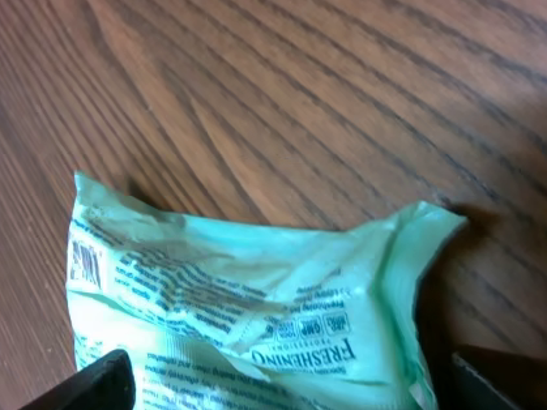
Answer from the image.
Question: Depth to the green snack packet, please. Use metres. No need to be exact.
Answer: 0.09

